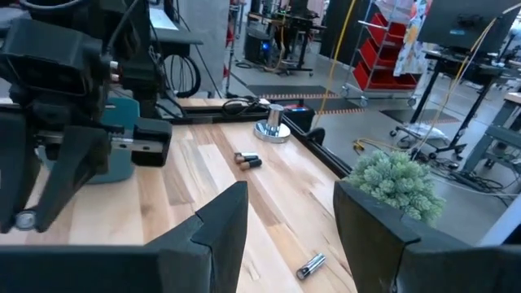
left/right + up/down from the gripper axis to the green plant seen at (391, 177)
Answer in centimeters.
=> right by 17 and down by 12
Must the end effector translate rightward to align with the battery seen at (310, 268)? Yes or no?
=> yes
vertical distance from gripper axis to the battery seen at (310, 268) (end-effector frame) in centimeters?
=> down by 22
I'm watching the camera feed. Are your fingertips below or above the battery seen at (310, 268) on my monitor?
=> above
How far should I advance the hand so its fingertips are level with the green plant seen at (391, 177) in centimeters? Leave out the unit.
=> 25
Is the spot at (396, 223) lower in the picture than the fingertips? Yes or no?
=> yes
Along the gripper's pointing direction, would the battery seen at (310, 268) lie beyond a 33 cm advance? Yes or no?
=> no
